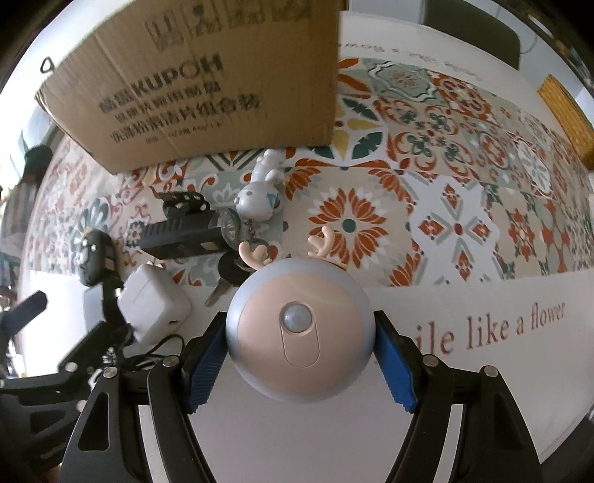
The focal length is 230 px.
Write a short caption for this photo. Gripper holding an antlered gadget over a patterned tablecloth
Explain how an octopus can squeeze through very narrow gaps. It has a soft body with no bones, so it can squash itself into tight spaces.
please estimate depth for pixel [283, 171]
Measure in mm. No need to be exact. 169 mm
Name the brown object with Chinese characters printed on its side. A cardboard box
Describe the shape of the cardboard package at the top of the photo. It is a rectangular box with flat sides.
Is pixel [325, 303] nearer than 47 mm to the camera or not? Answer yes or no. no
